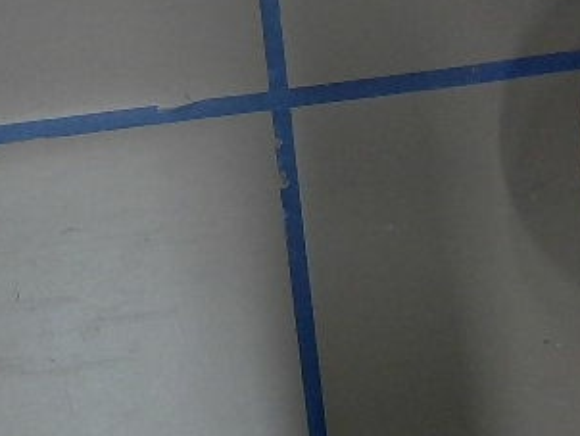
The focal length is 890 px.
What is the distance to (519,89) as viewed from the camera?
1.550 feet

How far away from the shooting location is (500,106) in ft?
1.550

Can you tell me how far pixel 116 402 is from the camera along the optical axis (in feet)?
1.553

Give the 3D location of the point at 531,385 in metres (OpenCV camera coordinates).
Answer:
(0.128, 0.089, 0.488)

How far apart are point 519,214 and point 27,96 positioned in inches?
10.39

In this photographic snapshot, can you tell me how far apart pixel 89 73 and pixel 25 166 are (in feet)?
0.193

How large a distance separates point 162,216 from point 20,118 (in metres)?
0.090

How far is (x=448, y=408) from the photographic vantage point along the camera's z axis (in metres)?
0.487

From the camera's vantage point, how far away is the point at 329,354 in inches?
18.86

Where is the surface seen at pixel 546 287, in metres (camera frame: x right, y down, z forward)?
(0.134, 0.037, 0.484)

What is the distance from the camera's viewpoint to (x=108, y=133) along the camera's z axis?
0.459 metres

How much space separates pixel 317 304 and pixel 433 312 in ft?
0.201

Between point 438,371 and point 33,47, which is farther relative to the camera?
point 438,371

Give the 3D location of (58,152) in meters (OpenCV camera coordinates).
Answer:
(-0.121, -0.034, 0.458)

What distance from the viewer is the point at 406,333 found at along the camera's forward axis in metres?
0.481

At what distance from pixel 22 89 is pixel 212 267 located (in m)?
0.136

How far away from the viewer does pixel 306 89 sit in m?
0.464

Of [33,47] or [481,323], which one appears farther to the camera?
[481,323]

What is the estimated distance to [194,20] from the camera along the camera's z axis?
1.499 feet
